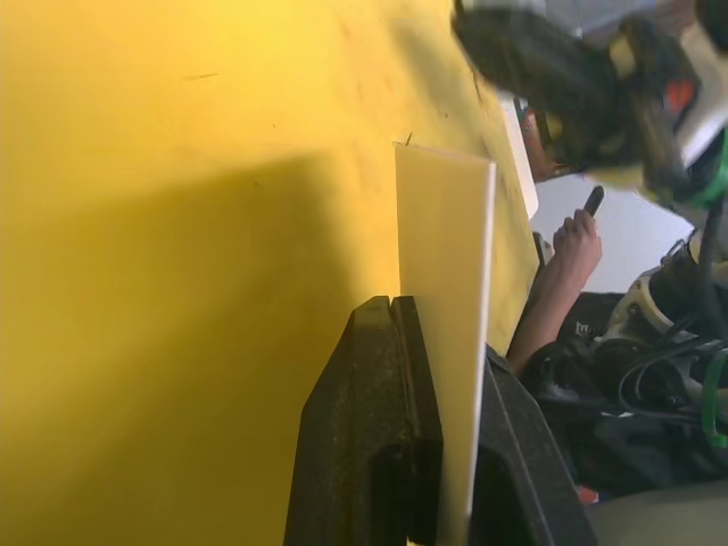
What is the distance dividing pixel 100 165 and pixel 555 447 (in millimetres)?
86

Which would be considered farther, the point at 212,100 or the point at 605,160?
the point at 605,160

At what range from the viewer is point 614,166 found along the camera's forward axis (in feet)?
0.65

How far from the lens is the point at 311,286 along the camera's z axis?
4.53 inches

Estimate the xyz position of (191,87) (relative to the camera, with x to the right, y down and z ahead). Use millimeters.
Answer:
(-38, -40, 97)

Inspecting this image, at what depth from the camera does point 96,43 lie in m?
0.08

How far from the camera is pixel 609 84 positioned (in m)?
0.18

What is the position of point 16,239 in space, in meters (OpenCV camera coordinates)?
(-0.051, -0.005, 0.065)

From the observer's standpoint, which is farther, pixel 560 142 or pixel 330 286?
pixel 560 142

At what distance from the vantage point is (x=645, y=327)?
0.33 meters

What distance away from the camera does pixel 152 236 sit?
0.272ft

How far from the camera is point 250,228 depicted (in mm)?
103

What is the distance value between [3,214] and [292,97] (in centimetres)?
8.0

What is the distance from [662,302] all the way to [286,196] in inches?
12.08

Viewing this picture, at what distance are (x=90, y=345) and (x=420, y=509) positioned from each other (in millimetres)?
56

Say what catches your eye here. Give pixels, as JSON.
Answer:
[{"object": "box", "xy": [444, 226]}]

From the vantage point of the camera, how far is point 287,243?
4.38 inches

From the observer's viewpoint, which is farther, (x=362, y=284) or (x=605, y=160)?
(x=605, y=160)
